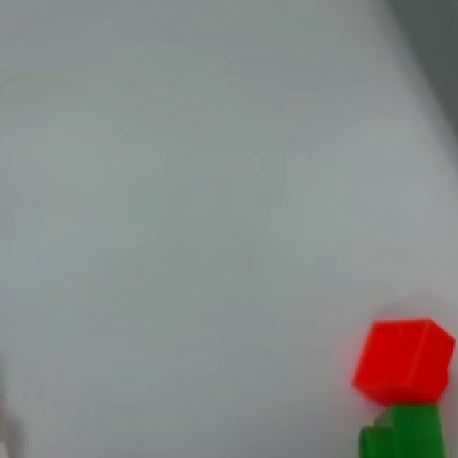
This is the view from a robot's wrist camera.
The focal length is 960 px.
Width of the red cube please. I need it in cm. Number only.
1.8
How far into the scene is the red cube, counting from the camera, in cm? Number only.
19.9
